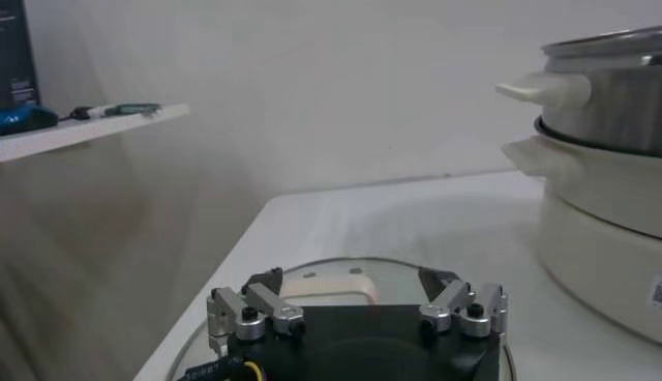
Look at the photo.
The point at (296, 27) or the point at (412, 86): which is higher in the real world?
point at (296, 27)
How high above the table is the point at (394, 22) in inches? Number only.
11.3
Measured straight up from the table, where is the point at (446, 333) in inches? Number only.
5.1
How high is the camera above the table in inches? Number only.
8.9
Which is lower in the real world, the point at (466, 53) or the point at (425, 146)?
point at (425, 146)
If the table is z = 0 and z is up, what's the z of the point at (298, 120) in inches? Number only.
5.7
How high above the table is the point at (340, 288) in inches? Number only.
2.6
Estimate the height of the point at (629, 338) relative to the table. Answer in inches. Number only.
0.0
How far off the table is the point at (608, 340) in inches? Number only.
0.0
